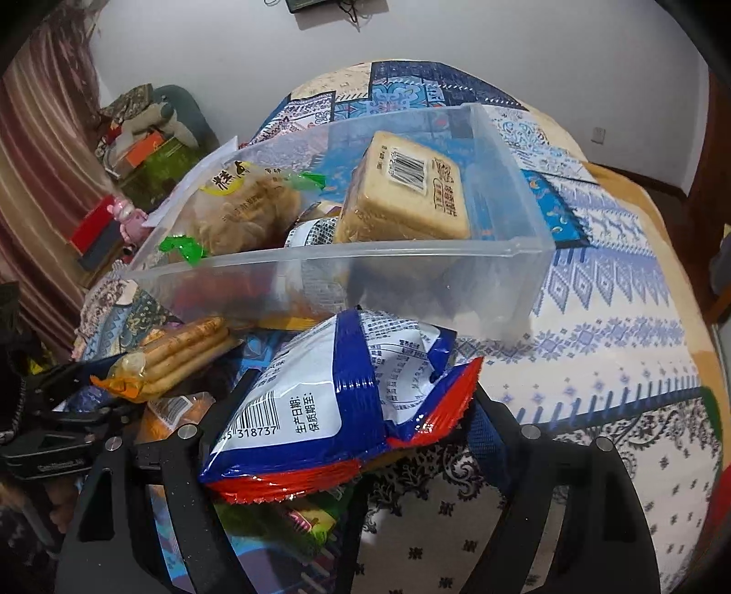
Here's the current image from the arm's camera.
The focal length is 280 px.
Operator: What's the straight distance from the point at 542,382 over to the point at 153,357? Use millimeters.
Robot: Estimated: 192 mm.
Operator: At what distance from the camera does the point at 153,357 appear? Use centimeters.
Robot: About 11.2 cm.
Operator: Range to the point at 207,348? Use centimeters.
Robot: That's 14.4 cm.
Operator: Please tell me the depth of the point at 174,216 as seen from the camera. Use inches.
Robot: 7.7 in or so.
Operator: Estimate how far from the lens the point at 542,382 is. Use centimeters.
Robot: Close to 11.3 cm.
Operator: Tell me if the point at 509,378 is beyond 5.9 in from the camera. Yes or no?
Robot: no
